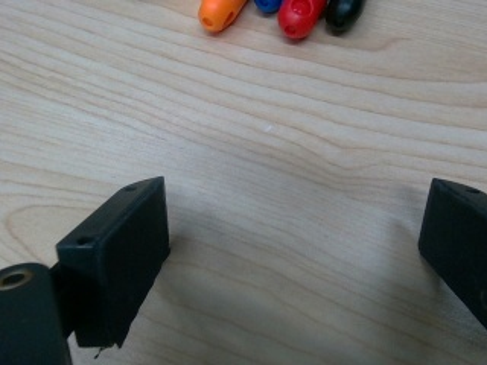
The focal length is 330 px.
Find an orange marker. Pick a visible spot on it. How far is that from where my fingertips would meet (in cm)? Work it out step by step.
Where the fingertips would meet: at (287, 201), depth ~ 11.2 cm
Orange marker: at (215, 20), depth ~ 13.8 cm
Ahead = object depth - fingertip depth = 13.8 - 11.2 = 2.6 cm
Right of the fingertips ~ -2.8 cm
Down from the fingertips ~ -7.4 cm
Distance = sqrt(ahead**2 + right**2 + down**2) = sqrt(2.6**2 + (-2.8)**2 + (-7.4)**2) = 8.3 cm
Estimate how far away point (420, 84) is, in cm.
13.3
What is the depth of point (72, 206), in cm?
10.9
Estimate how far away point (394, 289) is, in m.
0.096
